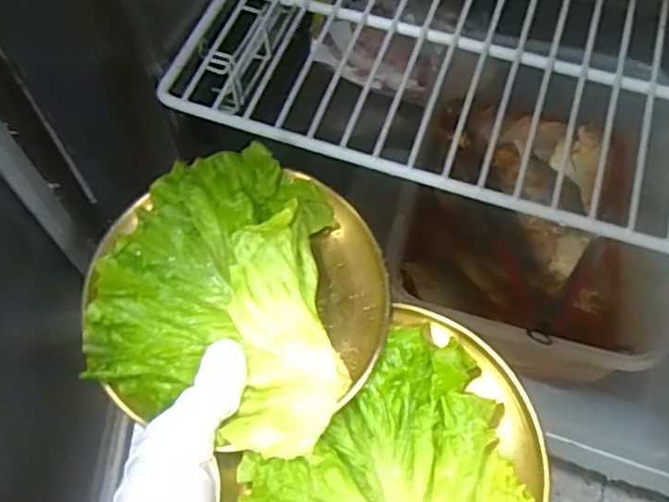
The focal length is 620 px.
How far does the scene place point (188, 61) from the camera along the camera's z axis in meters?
0.480

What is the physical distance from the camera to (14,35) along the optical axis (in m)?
0.349

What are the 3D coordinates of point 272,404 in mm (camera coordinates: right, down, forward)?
(-31, 78, 314)

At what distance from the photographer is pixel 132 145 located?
48.3 centimetres

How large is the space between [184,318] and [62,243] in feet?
0.564

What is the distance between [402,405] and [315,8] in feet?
1.105

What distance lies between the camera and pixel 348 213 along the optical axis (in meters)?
0.365

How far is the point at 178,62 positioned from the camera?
0.468 metres

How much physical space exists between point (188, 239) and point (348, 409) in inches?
5.21

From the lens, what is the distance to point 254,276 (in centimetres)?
32.9

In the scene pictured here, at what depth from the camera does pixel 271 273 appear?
329 millimetres

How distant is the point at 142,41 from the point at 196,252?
182 mm

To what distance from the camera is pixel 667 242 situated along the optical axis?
40.7 cm

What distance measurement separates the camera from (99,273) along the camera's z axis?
338 mm

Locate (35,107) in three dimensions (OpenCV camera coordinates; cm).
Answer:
(-19.0, -9.1, 38.8)

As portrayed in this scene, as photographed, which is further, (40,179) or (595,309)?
(595,309)

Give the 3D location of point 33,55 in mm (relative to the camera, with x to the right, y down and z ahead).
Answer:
(-181, -118, 367)

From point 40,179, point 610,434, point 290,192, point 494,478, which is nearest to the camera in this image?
point 494,478

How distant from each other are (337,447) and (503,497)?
0.271 feet

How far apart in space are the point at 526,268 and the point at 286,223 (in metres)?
0.358

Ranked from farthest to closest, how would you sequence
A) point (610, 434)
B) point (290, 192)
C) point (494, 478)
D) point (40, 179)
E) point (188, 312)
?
point (610, 434), point (40, 179), point (290, 192), point (188, 312), point (494, 478)

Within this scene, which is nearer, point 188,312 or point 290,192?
point 188,312

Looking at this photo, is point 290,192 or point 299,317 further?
point 290,192
